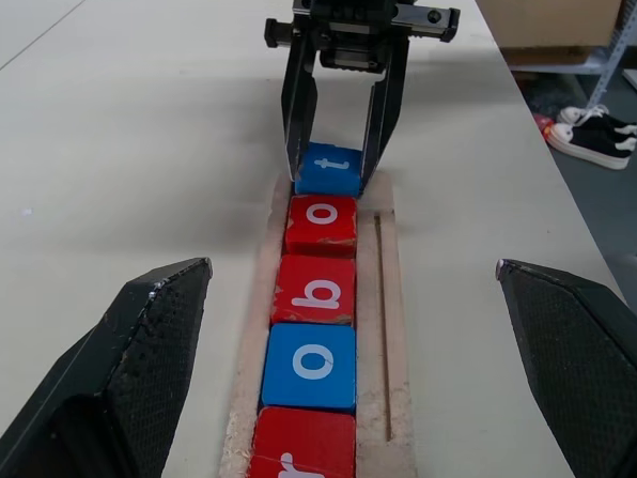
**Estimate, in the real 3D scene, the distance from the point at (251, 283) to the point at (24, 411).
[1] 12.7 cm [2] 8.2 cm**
1

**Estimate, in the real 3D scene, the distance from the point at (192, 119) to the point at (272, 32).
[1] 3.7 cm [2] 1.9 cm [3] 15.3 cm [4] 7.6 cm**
4

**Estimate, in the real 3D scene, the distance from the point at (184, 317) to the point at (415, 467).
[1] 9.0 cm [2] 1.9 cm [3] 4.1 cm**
1

